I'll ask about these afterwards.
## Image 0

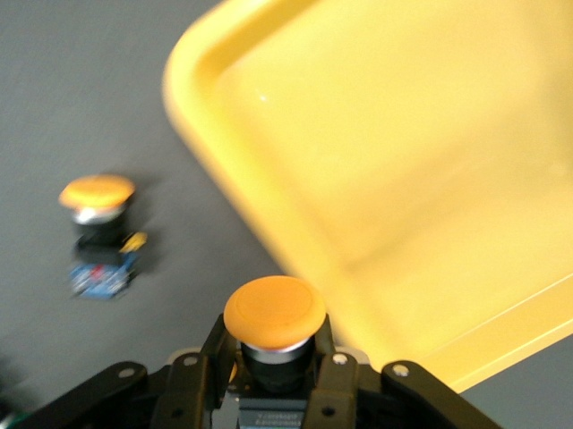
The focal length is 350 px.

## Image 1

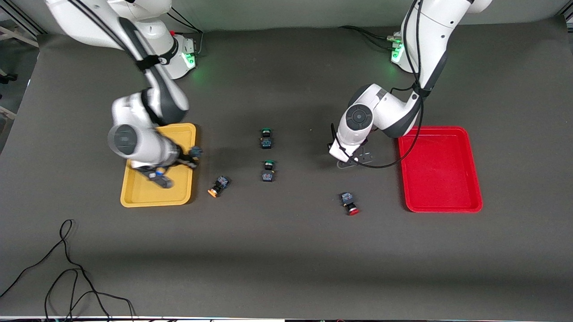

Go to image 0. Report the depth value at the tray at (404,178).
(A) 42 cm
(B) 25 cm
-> (B)
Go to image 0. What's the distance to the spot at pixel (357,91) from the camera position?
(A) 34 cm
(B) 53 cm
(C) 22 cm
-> (C)
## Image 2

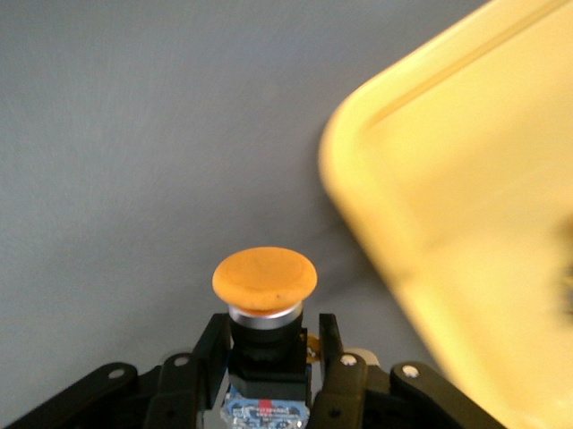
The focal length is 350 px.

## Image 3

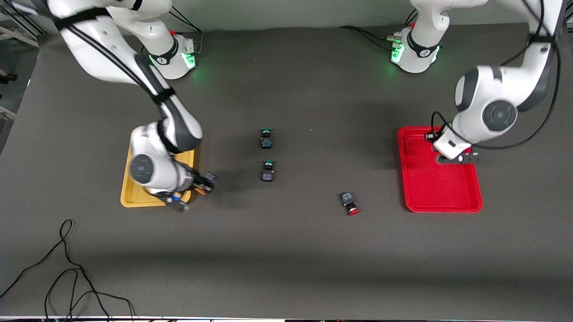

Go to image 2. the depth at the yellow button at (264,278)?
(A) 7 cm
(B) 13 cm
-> (B)
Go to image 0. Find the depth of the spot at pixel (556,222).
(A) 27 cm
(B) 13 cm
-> (A)
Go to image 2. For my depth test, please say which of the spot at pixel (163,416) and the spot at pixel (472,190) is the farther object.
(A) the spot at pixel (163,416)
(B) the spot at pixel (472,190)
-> (B)
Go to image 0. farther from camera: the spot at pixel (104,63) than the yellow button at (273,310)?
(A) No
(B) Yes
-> (B)
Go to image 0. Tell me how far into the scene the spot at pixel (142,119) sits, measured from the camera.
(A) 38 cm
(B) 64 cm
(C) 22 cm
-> (C)
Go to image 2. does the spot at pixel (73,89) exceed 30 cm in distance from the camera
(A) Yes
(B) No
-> (B)
